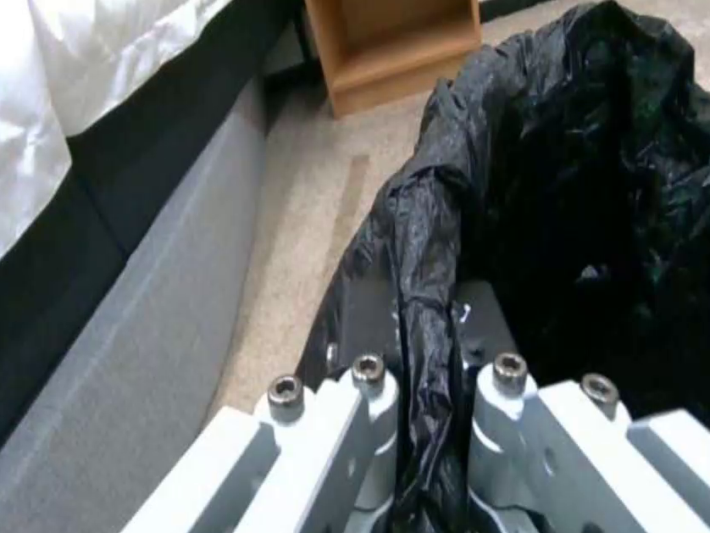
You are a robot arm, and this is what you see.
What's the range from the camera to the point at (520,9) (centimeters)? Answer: approximately 120.3 cm
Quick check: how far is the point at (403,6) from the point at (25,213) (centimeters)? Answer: approximately 109.4 cm
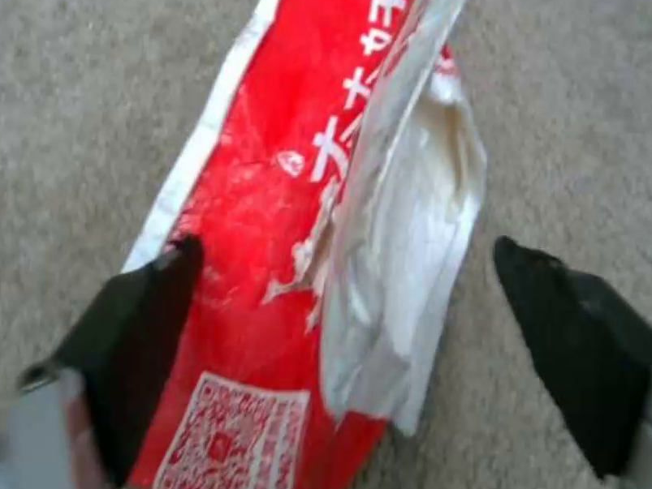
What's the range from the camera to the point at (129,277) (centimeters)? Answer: approximately 9.6 cm
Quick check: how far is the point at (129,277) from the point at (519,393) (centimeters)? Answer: approximately 12.0 cm
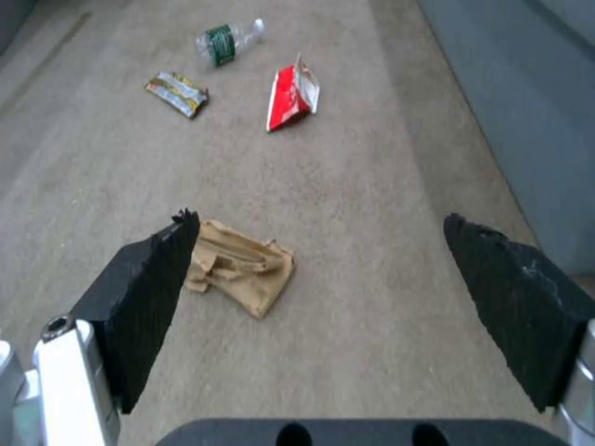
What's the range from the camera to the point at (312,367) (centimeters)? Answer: approximately 34.9 cm
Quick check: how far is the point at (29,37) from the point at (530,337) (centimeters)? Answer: approximately 143.5 cm
